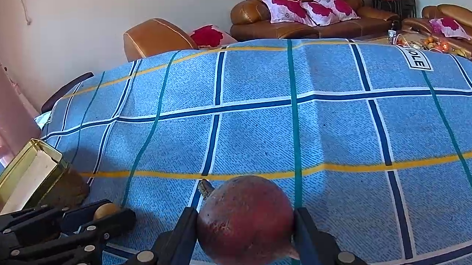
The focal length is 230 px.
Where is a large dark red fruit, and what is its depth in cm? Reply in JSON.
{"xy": [246, 218], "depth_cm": 9.5}
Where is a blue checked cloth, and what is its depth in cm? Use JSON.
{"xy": [418, 148], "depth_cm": 15.0}
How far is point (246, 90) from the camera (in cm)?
22.6
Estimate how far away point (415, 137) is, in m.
0.156
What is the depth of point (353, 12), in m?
2.165
